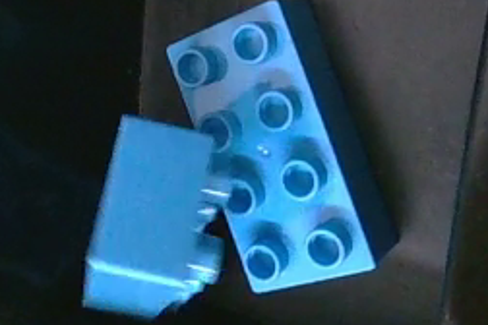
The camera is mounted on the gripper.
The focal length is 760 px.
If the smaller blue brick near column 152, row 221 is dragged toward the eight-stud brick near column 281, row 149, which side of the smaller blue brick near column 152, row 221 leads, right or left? Right
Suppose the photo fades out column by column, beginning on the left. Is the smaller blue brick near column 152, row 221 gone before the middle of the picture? Yes
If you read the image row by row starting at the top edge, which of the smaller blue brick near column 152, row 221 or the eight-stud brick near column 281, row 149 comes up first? The eight-stud brick
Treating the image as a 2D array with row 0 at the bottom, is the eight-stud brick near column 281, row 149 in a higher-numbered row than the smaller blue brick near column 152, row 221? Yes
